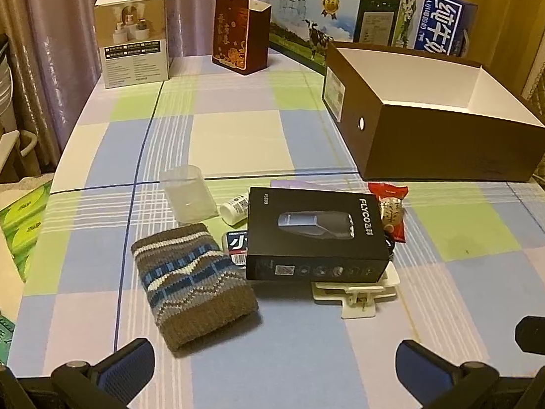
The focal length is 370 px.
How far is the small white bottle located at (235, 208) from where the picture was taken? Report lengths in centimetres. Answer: 41.5 centimetres
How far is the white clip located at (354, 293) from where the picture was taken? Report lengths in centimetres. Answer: 34.3 centimetres
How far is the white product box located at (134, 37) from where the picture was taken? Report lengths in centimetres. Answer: 57.5 centimetres
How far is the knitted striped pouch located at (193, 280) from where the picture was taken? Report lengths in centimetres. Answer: 33.4 centimetres
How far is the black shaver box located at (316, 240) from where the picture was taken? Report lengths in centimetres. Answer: 32.2 centimetres
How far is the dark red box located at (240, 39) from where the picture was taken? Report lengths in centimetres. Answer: 64.2 centimetres
